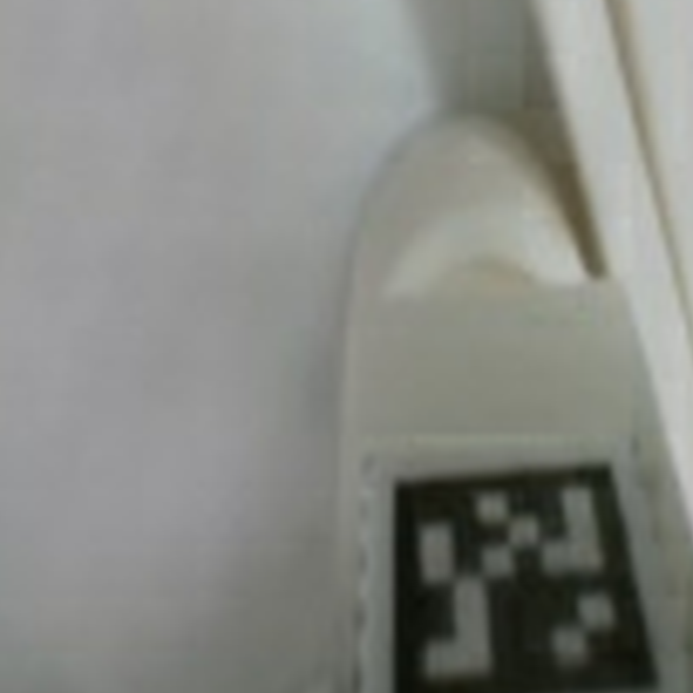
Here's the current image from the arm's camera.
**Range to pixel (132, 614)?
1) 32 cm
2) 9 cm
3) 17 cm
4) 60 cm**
3

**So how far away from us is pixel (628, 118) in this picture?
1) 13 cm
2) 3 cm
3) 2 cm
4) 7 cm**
1

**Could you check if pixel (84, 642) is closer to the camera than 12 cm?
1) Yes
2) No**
2

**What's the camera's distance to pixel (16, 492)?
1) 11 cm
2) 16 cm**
2

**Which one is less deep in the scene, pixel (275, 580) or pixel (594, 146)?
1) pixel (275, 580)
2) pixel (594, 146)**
2

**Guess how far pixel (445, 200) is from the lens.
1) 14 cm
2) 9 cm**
1

